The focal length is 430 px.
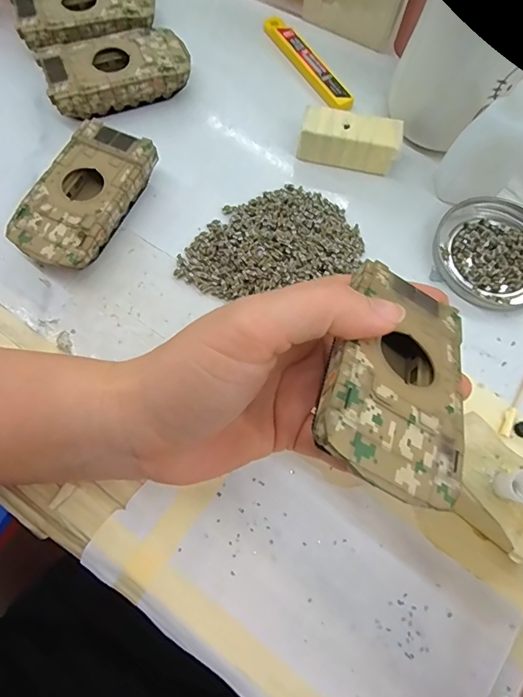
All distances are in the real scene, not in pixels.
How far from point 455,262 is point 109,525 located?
0.835 ft

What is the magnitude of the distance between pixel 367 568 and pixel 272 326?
0.488ft

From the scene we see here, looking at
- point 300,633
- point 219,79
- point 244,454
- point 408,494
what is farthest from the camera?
point 219,79

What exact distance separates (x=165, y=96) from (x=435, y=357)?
0.271m

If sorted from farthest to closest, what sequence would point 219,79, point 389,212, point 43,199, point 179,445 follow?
point 219,79 → point 389,212 → point 43,199 → point 179,445

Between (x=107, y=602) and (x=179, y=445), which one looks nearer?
(x=179, y=445)

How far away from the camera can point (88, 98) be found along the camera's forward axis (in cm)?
28.8

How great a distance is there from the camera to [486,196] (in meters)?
0.287

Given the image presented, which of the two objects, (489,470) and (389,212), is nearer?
(489,470)

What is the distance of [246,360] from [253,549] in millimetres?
124

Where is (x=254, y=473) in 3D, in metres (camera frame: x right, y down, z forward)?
(-0.004, 0.067, 0.229)

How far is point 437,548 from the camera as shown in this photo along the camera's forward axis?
0.220 metres

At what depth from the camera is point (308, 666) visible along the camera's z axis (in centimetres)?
20.2

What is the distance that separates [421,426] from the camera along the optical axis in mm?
140

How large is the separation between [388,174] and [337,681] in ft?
0.983

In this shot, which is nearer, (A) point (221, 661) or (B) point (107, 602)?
(A) point (221, 661)

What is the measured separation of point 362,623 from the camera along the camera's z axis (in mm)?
208

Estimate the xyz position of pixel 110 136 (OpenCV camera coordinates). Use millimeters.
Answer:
(-95, -133, 272)

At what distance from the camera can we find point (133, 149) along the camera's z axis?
26.7cm

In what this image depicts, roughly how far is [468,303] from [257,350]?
7.36 inches

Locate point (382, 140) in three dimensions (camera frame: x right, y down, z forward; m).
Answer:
(0.078, -0.134, 0.279)

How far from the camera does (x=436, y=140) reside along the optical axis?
0.956ft

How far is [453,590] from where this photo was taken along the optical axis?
214 mm
